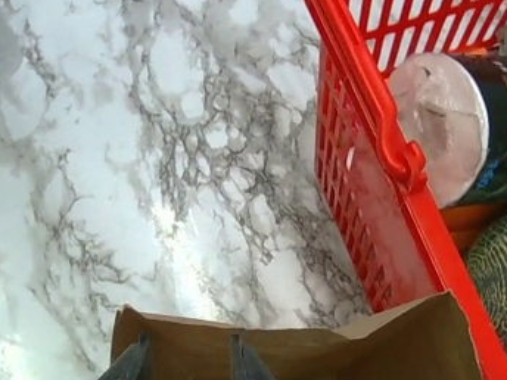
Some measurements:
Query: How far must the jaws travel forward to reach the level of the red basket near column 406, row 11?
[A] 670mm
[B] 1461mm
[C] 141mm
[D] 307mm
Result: D
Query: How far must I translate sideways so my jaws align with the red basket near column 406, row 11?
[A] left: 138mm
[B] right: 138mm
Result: B
